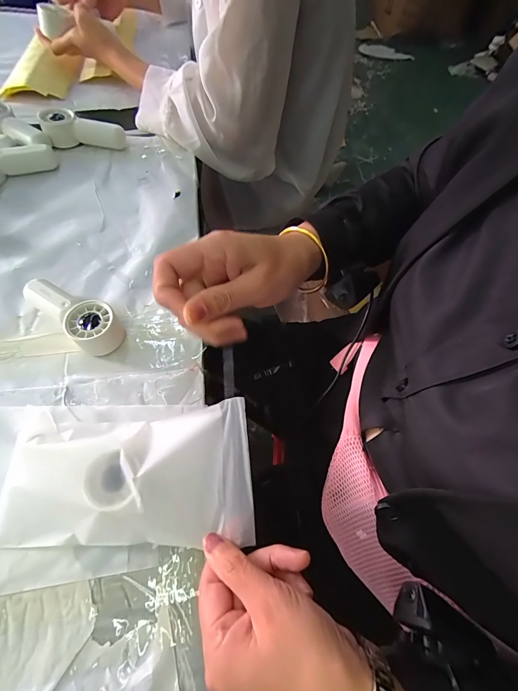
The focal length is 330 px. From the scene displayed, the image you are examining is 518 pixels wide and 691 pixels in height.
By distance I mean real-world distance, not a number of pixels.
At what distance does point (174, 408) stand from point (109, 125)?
418 mm

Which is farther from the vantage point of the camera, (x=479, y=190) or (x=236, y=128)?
(x=236, y=128)

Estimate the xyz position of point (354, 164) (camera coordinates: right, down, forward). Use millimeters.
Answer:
(442, -837, 1545)

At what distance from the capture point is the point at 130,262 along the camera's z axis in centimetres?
39.2

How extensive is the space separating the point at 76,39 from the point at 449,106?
73.67 inches

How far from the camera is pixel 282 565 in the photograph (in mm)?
239

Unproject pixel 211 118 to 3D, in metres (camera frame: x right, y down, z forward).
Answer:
(-0.063, -0.303, 0.446)

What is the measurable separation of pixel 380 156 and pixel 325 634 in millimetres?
1874

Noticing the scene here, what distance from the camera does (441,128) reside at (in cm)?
167.5

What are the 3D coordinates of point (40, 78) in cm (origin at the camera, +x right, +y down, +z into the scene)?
(-36.2, -44.3, 55.4)

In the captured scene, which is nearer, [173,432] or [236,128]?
[173,432]

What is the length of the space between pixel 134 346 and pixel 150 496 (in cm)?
15.5

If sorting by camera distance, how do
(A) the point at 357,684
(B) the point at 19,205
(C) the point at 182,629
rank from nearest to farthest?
(A) the point at 357,684, (C) the point at 182,629, (B) the point at 19,205

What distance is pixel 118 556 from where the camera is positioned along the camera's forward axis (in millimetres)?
262

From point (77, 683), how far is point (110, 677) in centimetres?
2.2

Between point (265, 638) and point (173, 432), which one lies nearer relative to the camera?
point (265, 638)

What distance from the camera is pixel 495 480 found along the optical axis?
6.47 inches

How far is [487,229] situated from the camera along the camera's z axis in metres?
0.202

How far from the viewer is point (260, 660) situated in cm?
18.9

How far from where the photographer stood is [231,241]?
0.827 ft

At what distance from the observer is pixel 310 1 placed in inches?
16.72

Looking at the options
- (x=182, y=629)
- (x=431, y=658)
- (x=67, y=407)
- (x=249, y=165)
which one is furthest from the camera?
(x=249, y=165)

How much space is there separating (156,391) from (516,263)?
0.291 meters
